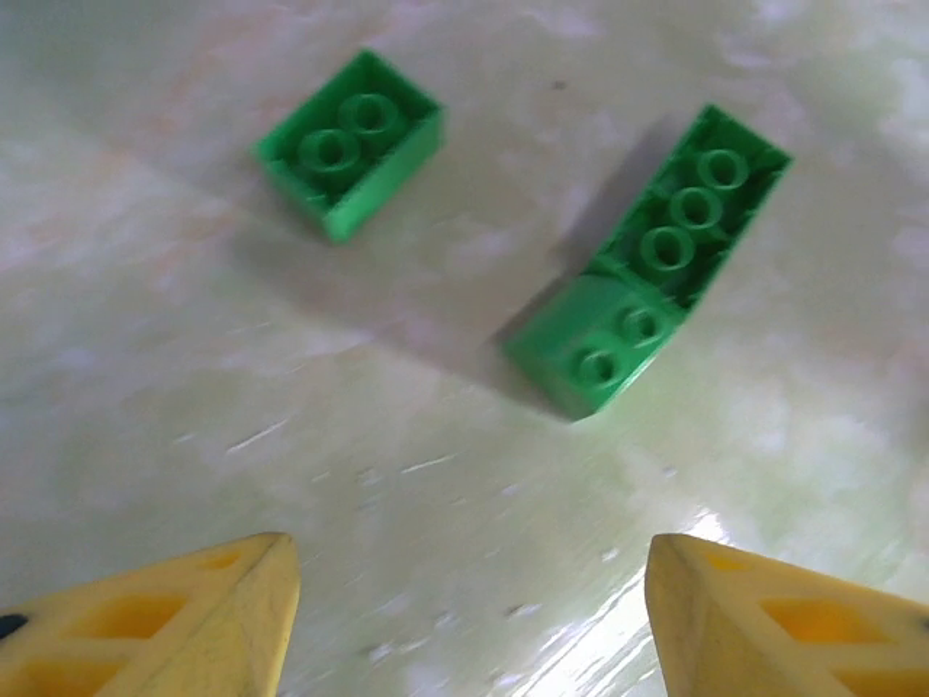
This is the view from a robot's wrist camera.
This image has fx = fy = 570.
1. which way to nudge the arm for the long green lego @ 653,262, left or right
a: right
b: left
a
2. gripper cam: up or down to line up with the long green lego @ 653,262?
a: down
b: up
b
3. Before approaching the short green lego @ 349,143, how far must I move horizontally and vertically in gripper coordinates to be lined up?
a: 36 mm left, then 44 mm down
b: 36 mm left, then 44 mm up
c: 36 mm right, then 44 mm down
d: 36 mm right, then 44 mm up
b
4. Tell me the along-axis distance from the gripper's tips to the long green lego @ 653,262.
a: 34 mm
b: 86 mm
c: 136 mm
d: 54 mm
b
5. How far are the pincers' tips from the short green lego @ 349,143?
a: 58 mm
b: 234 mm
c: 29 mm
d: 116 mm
d
